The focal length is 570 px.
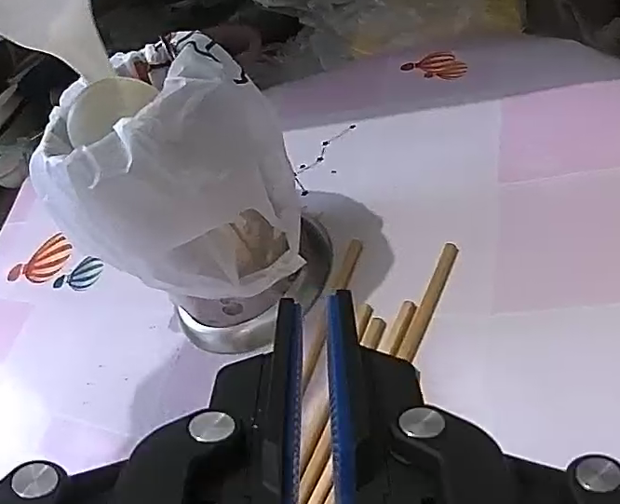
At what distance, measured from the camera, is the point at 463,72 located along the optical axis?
44.0 centimetres

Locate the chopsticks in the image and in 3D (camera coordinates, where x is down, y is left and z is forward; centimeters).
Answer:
[315, 454], at (10.4, -0.3, 28.0)

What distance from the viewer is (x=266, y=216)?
1.013ft

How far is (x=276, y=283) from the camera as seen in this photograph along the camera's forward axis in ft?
1.15

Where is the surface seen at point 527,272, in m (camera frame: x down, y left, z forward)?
(0.014, -0.121, 0.305)

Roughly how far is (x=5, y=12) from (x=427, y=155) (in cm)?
29.3

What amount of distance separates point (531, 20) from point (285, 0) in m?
0.29

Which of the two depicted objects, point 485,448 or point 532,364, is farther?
point 532,364

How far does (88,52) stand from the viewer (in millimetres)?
260

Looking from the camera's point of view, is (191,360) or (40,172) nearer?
(40,172)

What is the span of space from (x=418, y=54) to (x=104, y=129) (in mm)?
313

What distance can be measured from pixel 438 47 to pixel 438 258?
23.1cm

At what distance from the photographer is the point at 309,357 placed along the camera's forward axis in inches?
12.55

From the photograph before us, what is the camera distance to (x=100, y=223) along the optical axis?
0.907ft

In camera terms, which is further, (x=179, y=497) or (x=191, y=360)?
(x=191, y=360)

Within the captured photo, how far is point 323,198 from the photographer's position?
16.54 inches

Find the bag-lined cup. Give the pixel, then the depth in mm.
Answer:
[176,173], 261 mm

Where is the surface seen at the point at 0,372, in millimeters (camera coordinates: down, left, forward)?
(115, 274, 452)

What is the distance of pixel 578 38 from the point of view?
0.49 meters
